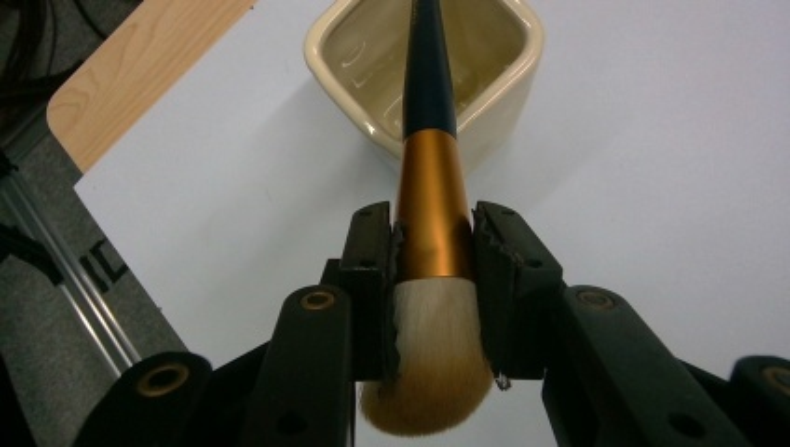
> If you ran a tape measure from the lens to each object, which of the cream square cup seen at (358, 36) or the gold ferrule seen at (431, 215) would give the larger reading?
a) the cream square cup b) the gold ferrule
a) the cream square cup
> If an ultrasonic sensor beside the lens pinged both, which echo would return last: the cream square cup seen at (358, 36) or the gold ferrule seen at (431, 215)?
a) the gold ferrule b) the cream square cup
b) the cream square cup
